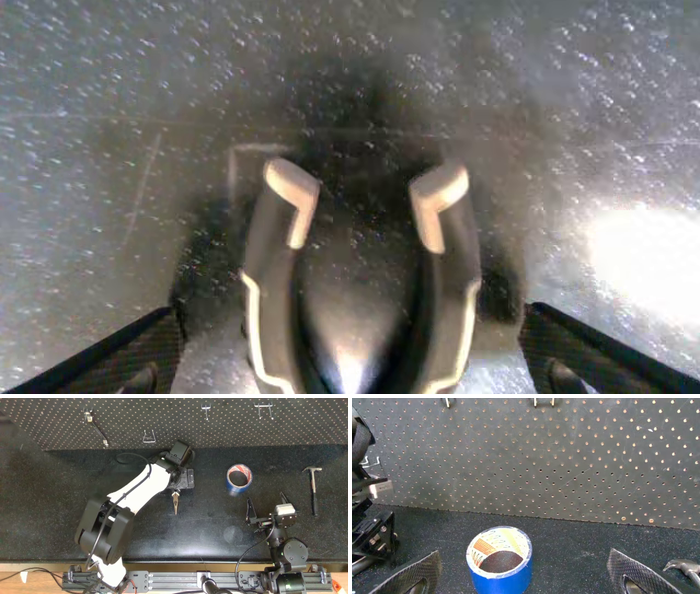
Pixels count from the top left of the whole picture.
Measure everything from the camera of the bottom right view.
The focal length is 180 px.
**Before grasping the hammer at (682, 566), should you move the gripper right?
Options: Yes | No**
Yes

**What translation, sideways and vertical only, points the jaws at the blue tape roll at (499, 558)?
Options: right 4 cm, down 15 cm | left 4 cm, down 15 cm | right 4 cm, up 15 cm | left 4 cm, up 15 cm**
left 4 cm, down 15 cm

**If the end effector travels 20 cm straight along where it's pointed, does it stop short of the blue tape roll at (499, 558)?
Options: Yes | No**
No

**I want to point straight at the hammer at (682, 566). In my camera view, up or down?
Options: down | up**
down

